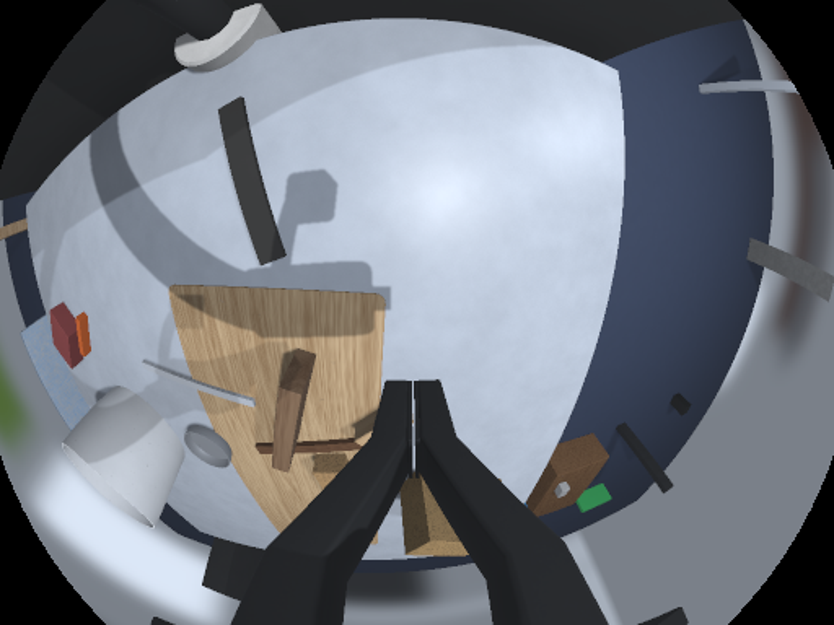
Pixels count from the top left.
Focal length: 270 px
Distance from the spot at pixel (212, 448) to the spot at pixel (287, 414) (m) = 0.240 m
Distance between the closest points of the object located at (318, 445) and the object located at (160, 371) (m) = 0.065 m
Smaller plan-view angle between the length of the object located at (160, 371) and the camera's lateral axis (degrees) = 15 degrees
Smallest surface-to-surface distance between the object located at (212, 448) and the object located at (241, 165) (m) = 0.253 m
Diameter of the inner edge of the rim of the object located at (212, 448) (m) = 0.074 m
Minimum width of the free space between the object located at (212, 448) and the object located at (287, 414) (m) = 0.109 m
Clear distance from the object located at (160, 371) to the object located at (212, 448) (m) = 0.074 m
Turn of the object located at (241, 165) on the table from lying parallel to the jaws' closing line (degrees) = 77 degrees
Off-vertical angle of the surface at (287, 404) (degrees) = 90 degrees
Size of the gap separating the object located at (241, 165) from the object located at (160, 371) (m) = 0.152 m
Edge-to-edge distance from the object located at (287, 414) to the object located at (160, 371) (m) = 0.038 m
